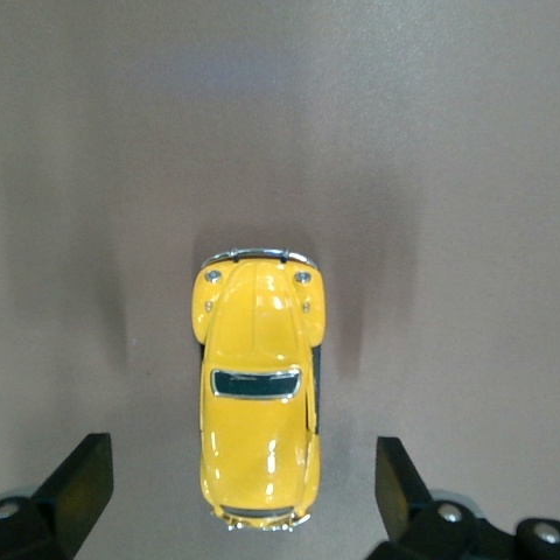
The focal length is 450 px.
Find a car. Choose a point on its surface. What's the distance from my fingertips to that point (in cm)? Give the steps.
Where the fingertips would meet: at (248, 446), depth ≈ 16.4 cm
Car: at (259, 396), depth ≈ 14.3 cm
Forward = object depth - fingertip depth = 14.3 - 16.4 = -2.1 cm
Right of the fingertips ≈ 0.5 cm
Down from the fingertips ≈ -2.4 cm
Distance = √(forward² + right² + down²) = √((-2.1)² + 0.5² + (-2.4)²) = 3.2 cm
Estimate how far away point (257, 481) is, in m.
0.148
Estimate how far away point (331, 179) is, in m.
0.165
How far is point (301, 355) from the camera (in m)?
0.147
